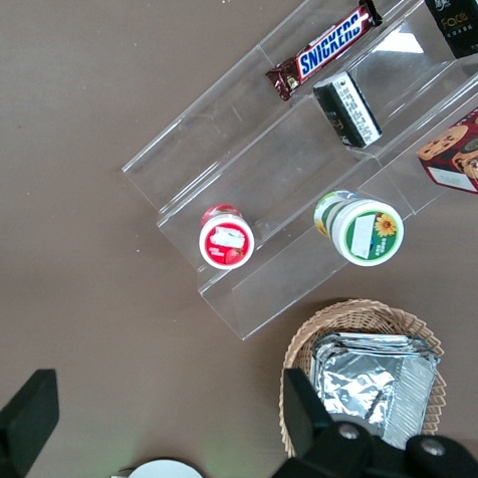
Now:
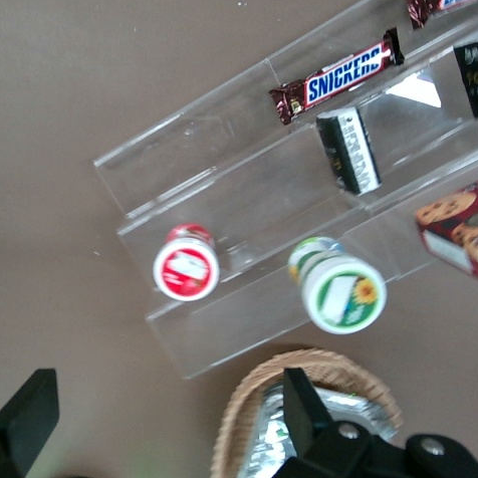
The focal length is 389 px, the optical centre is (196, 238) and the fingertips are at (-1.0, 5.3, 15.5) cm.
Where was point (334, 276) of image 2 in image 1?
[356, 217]
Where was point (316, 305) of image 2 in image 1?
[345, 246]
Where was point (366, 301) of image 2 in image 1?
[387, 234]
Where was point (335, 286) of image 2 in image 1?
[358, 226]
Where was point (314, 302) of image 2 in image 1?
[343, 244]
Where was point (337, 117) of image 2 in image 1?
[332, 84]
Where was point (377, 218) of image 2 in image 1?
[385, 167]
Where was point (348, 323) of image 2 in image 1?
[376, 255]
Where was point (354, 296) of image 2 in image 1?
[377, 231]
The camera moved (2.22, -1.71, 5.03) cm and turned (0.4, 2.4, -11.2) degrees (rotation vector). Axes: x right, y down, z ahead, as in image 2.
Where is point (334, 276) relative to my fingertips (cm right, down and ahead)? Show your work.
In image 1: (356, 217)
Lens distortion: small
Corrected for the turn = (356, 217) rotated by (-0.4, -2.4, 11.2) degrees = (338, 249)
Disparity in y = 249 - 276 = -27 px
Pixels from centre = 249 - 238 = 11 px
Depth = (focal length · move down - pixels from centre · move ahead) / disparity = (389 · (-1.71) - 11 · 5.03) / (-27) = (-665.19 - 55.33) / (-27) = -720.52 / (-27) = 26.7 cm
Right of the camera = (x - centre x) · depth / focal length = (334 - 196) · 26.7 / 389 = 9.5 cm
Down from the camera = (y - centre y) · depth / focal length = (276 - 238) · 26.7 / 389 = 2.6 cm
Offset = (right, down, depth) - fingertips = (9.5, 2.6, 26.7) - (-1.0, 5.3, 15.5) = (10.5, -2.7, 11.2) cm
Is that point where the fingertips would close? no
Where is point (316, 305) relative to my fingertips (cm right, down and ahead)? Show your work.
In image 1: (345, 246)
Lens distortion: small
Corrected for the turn = (345, 246) rotated by (-0.4, -2.4, 11.2) degrees = (322, 275)
Disparity in y = 275 - 305 = -30 px
Pixels from centre = 275 - 238 = 37 px
Depth = (focal length · move down - pixels from centre · move ahead) / disparity = (389 · (-1.71) - 37 · 5.03) / (-30) = (-665.19 - 186.11) / (-30) = -851.3 / (-30) = 28.4 cm
Right of the camera = (x - centre x) · depth / focal length = (316 - 196) · 28.4 / 389 = 8.8 cm
Down from the camera = (y - centre y) · depth / focal length = (305 - 238) · 28.4 / 389 = 4.9 cm
Offset = (right, down, depth) - fingertips = (8.8, 4.9, 28.4) - (-1.0, 5.3, 15.5) = (9.8, -0.4, 12.9) cm
Is that point where the fingertips would close? no
